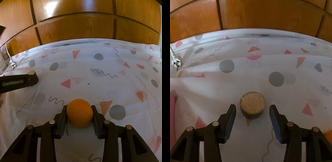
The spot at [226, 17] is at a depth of 22.4 centimetres.
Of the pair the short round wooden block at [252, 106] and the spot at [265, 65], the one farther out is the spot at [265, 65].
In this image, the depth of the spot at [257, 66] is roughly 17.2 centimetres.
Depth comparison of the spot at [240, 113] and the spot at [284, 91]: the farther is the spot at [284, 91].
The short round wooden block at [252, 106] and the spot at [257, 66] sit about 8.6 centimetres from each other.
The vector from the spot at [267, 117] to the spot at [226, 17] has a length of 29.0 centimetres.
